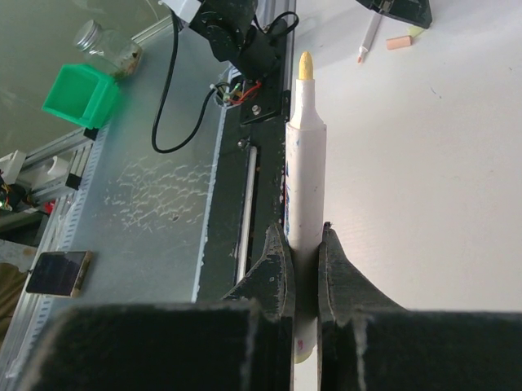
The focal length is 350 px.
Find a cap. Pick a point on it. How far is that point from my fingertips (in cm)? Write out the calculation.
Where the fingertips would meet: pixel (308, 235), depth: about 14.9 cm
Cap: pixel (89, 32), depth: about 73.5 cm
Ahead = object depth - fingertip depth = 73.5 - 14.9 = 58.6 cm
Right of the fingertips: about -47.0 cm
Down from the fingertips: about -36.3 cm
Straight-line distance = sqrt(ahead^2 + right^2 + down^2) = sqrt(58.6^2 + (-47.0)^2 + (-36.3)^2) = 83.4 cm
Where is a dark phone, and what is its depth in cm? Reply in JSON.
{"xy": [58, 273], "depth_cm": 60.2}
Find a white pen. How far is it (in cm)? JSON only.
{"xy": [374, 22], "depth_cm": 47.8}
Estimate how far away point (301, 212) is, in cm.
10.8
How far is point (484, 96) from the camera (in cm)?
36.3
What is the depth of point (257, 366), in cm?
3.4
